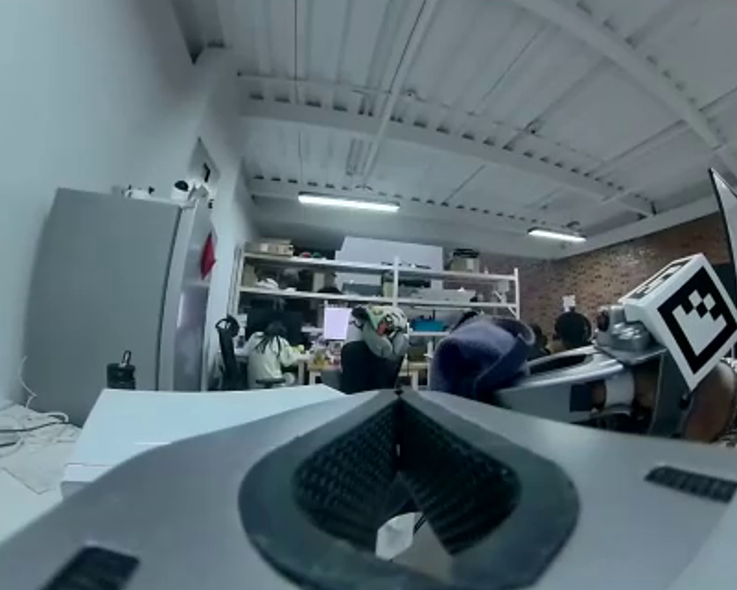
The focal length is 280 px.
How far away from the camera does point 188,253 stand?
82.5cm

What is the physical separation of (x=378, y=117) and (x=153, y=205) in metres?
2.03

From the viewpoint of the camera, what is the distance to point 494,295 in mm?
4079

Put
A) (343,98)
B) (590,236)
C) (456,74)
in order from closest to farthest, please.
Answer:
(456,74) < (343,98) < (590,236)

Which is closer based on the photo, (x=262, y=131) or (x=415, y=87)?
(x=415, y=87)

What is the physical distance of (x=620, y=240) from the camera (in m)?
3.28

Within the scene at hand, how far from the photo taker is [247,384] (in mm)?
2411

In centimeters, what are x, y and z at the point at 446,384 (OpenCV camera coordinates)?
(5.6, 6.7, 19.8)

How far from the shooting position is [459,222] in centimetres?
399.7

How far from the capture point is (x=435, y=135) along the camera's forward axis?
2219mm

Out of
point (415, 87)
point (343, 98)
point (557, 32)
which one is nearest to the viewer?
point (557, 32)

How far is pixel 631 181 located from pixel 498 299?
2.49 m

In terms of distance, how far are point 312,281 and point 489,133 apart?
9.479ft

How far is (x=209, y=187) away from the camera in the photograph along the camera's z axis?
5.587 ft

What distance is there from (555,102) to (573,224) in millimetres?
2455

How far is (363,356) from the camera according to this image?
1.71m

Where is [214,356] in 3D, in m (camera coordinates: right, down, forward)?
(-1.479, 0.619, 2.546)

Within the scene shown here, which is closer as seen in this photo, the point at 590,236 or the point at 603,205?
the point at 603,205

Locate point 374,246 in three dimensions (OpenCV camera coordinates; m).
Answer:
(0.091, -0.727, 4.085)

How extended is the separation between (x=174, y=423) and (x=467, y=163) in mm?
3151

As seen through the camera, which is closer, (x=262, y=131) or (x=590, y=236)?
(x=262, y=131)

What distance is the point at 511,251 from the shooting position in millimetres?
4314

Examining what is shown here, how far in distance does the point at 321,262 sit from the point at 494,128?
242.6 centimetres
